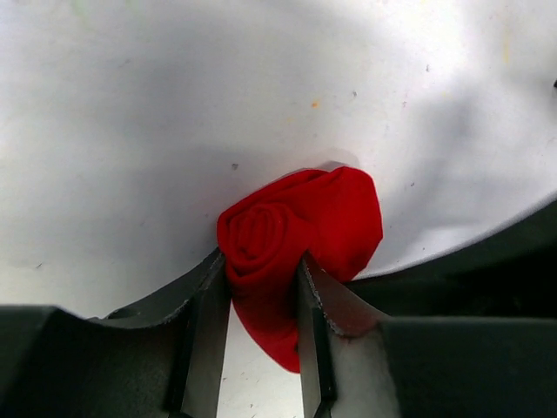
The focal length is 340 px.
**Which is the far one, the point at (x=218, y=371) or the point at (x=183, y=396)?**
The point at (x=218, y=371).

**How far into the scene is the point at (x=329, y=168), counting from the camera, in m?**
Approximately 0.165 m.

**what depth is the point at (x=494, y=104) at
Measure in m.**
Approximately 0.218 m.

